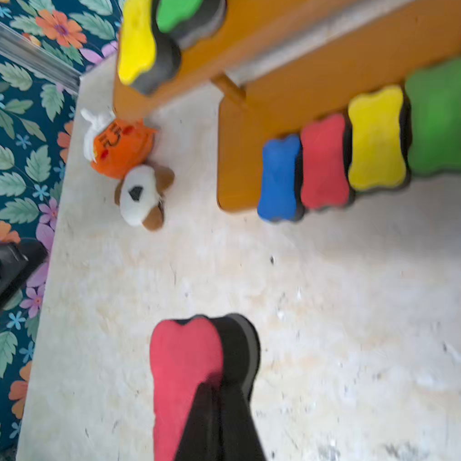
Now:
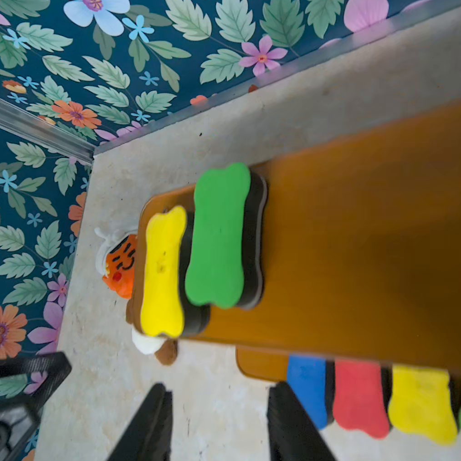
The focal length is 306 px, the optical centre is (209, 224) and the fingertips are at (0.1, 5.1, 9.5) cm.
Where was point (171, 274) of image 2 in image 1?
[144, 23]
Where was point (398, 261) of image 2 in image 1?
out of view
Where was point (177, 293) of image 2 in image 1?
[150, 29]
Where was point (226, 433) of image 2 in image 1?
[209, 270]
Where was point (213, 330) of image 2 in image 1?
[185, 69]
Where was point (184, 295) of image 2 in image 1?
[155, 27]
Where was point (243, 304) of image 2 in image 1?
[207, 18]
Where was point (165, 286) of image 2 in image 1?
[139, 35]
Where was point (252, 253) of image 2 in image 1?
out of view
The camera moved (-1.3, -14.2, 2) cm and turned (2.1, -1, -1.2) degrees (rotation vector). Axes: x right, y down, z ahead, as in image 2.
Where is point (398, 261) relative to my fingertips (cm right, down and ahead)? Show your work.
Same point in image 1: out of view, so can't triangulate
Depth ≈ 12.4 cm
Right of the camera = (x − centre x) × depth ÷ focal length = (398 − 209) × 12.4 ÷ 306 = 7.7 cm
Down from the camera = (y − centre y) × depth ÷ focal length = (261 − 224) × 12.4 ÷ 306 = 1.5 cm
From the fingertips = (right, down, depth) − fingertips = (7.7, 1.5, 12.4) − (0.1, 5.1, 9.5) = (7.6, -3.6, 2.9) cm
If I closed now, would that point be between the fingertips? no
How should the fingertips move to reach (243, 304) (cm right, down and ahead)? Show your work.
Same point in image 1: (207, 18)
Lens distortion: small
Without the rotation = (207, 18) rotated by (-2.1, 1, 1.2) degrees = (216, 34)
Shift in y = 34 − 304 = -270 px
Pixels from centre = 34 − 224 = -190 px
Depth = (focal length × move down − pixels from centre × move ahead) ÷ shift = (306 × (-14.2) − (-190) × 2) ÷ (-270) = (-4345.2 − (-380)) ÷ (-270) = -3965.2 ÷ (-270) = 14.7 cm
Right of the camera ≈ 1.6 cm
Down from the camera ≈ 3.6 cm
From the fingertips = (right, down, depth) − fingertips = (1.6, 3.6, 14.7) − (0.1, 5.1, 9.5) = (1.5, -1.5, 5.2) cm
If I closed now, would that point be between the fingertips? no
